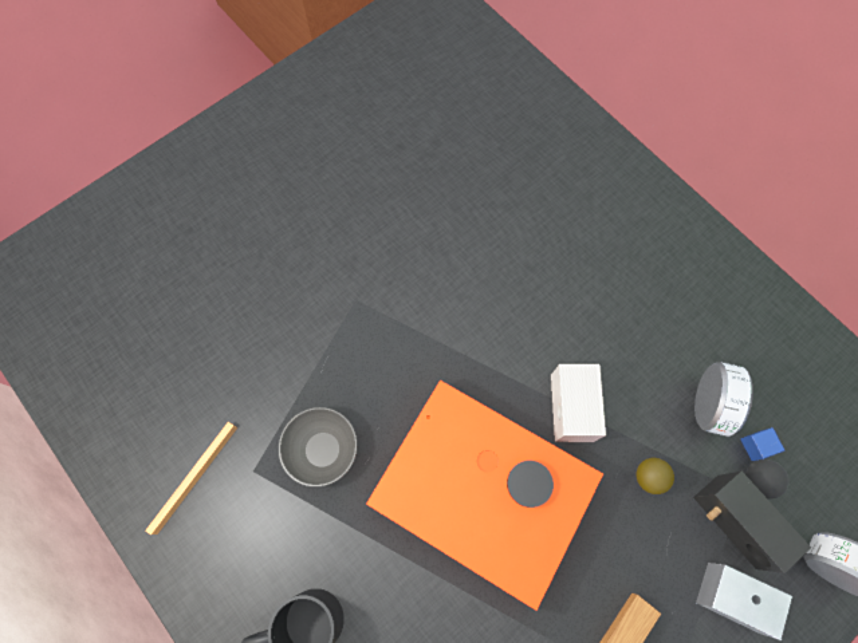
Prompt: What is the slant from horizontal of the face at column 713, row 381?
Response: Around 90 deg

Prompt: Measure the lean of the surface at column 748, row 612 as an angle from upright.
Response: Around 90 deg

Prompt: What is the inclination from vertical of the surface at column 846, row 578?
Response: Around 2 deg

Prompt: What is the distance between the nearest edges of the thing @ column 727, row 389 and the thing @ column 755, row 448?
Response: Around 2.6 cm

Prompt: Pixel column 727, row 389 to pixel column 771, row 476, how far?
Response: Around 11.6 cm

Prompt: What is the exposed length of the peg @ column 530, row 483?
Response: Around 1.0 cm

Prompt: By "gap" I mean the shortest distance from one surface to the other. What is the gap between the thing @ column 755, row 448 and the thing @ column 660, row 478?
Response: Around 10.7 cm

